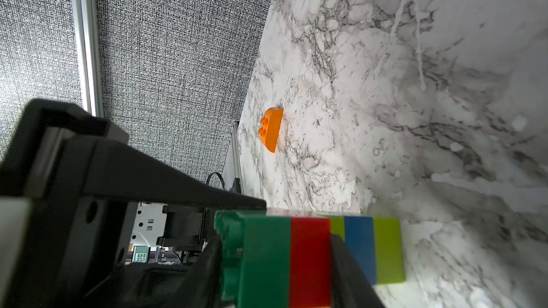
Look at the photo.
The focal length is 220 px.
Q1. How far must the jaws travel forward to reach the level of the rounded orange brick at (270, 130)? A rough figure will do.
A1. 0.22 m

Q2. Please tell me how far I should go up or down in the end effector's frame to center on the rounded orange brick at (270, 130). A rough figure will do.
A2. down 0.05 m

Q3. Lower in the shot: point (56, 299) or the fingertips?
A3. point (56, 299)

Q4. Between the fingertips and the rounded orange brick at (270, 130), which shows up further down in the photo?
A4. the fingertips

